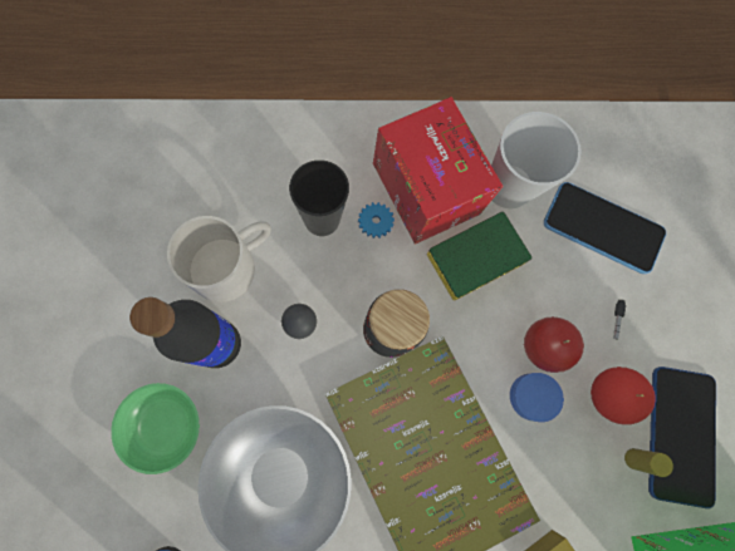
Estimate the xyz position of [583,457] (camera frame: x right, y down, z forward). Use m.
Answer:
(0.251, 0.213, 0.613)

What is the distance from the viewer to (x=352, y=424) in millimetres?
587

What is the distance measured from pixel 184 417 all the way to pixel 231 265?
7.47 inches

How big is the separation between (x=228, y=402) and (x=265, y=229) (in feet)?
0.691

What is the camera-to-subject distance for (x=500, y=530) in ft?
1.877

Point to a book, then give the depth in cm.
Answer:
[431, 461], 58.4 cm

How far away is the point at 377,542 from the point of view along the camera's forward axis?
0.579 metres

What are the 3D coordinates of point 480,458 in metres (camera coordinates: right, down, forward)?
(0.127, 0.207, 0.588)

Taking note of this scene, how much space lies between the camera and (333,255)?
0.650 m

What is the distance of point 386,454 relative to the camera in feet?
1.910

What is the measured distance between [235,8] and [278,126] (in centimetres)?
132.3

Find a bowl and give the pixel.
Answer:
[274,487]

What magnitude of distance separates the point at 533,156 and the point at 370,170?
0.206 metres

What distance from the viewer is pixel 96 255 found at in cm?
63.2

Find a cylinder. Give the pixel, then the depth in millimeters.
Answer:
(648, 462), 569 millimeters

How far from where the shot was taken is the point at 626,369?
0.594 meters

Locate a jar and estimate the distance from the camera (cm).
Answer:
(396,323), 52.9 cm

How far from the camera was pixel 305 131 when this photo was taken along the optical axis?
686 millimetres
